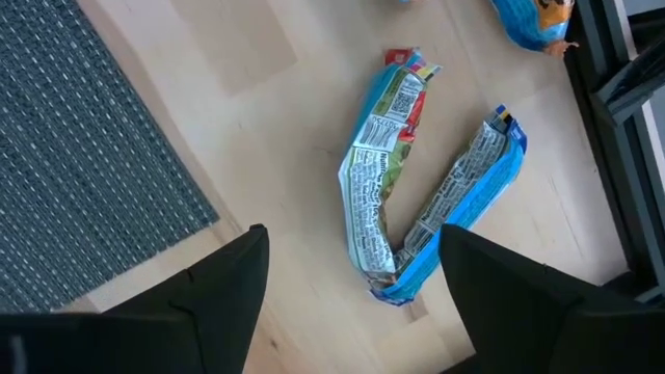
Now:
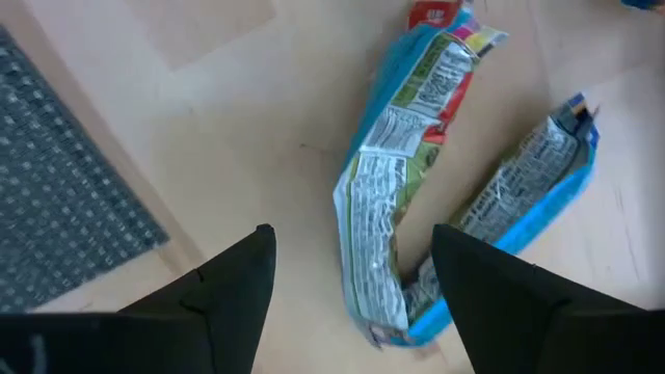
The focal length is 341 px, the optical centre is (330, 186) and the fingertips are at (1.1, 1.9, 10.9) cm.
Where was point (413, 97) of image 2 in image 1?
[387, 108]
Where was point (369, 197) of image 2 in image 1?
[362, 178]
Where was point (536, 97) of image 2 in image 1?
[478, 110]
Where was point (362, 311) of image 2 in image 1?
[361, 261]
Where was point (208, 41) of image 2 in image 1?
[254, 78]
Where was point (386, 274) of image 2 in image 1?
[376, 232]
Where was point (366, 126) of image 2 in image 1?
[358, 129]
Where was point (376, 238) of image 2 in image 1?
[369, 205]
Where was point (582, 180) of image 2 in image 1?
[511, 163]
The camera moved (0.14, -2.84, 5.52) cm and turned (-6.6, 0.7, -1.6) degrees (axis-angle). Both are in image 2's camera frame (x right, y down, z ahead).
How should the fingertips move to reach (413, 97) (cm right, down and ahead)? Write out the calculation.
Same point in image 1: (387, 108)
Lens distortion: small
Without the rotation = (387, 108) rotated by (6.6, -0.7, 1.6) degrees = (387, 67)
Disparity in y = 67 - 97 = -30 px
Pixels from centre = 67 - 186 = -119 px
Depth = (focal length * move down - pixels from centre * move ahead) / disparity = (341 * (-2.84) - (-119) * 5.52) / (-30) = (-968.44 - (-656.88)) / (-30) = -311.56 / (-30) = 10.4 cm
Right of the camera = (x - centre x) * depth / focal length = (413 - 330) * 10.4 / 341 = 2.5 cm
Down from the camera = (y - centre y) * depth / focal length = (97 - 186) * 10.4 / 341 = -2.7 cm
From the fingertips = (right, down, depth) - fingertips = (2.5, -2.7, 10.4) - (1.1, 1.9, 10.9) = (1.4, -4.6, -0.5) cm
Between the fingers? no
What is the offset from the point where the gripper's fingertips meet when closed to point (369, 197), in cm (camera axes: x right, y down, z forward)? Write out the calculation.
Same point in image 1: (362, 178)
Lens distortion: small
Without the rotation = (362, 178) rotated by (6.6, -0.7, 1.6) degrees = (359, 139)
Disparity in y = 139 - 197 = -58 px
Pixels from centre = 139 - 186 = -47 px
Depth = (focal length * move down - pixels from centre * move ahead) / disparity = (341 * (-2.84) - (-47) * 5.52) / (-58) = (-968.44 - (-259.44)) / (-58) = -709 / (-58) = 12.2 cm
Right of the camera = (x - centre x) * depth / focal length = (369 - 330) * 12.2 / 341 = 1.4 cm
Down from the camera = (y - centre y) * depth / focal length = (197 - 186) * 12.2 / 341 = 0.4 cm
From the fingertips = (right, down, depth) - fingertips = (1.4, 0.4, 12.2) - (1.1, 1.9, 10.9) = (0.3, -1.5, 1.3) cm
Between the fingers? no
